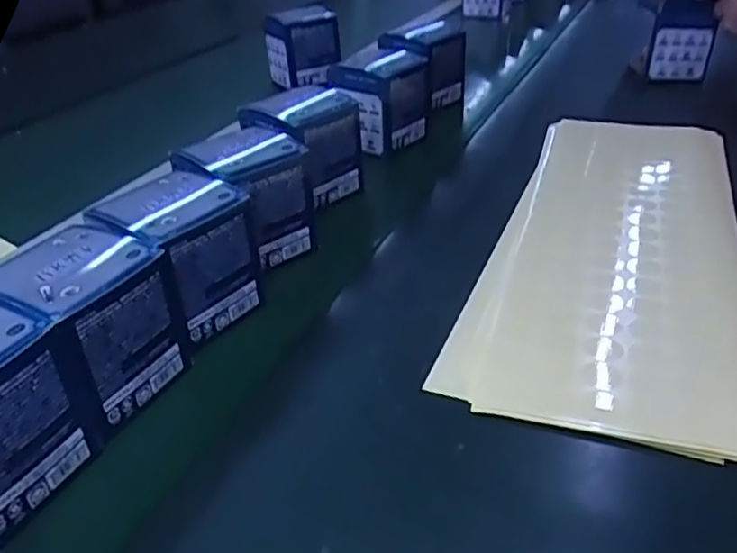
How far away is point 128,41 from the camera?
4.341 feet

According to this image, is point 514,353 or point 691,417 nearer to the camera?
point 691,417

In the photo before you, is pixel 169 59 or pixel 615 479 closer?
pixel 615 479

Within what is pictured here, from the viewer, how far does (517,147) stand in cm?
67.2

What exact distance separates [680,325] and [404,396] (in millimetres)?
193

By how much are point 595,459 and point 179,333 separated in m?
0.265

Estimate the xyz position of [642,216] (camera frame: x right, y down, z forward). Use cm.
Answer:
(23.3, -5.1, 55.8)

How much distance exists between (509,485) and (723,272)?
295 millimetres

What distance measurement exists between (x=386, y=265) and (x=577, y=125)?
0.299 m

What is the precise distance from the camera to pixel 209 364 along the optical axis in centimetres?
44.6

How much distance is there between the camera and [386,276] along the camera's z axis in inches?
26.16

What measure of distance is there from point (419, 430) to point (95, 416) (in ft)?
0.603

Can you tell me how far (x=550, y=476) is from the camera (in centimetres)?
34.9

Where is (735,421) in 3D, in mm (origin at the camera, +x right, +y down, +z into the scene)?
(202, 80, 361)

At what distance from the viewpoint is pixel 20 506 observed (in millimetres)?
333

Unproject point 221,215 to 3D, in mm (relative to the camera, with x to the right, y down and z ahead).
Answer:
(-97, -40, 435)

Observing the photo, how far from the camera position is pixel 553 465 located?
0.356m

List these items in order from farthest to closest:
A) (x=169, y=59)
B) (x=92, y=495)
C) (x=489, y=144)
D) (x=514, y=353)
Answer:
(x=169, y=59) > (x=489, y=144) > (x=514, y=353) > (x=92, y=495)

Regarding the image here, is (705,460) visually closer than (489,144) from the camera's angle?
Yes

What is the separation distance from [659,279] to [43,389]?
1.348ft

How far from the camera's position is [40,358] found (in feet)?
1.074

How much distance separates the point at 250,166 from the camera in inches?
19.38

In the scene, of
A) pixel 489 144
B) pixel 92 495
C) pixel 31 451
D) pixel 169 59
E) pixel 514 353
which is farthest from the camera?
pixel 169 59
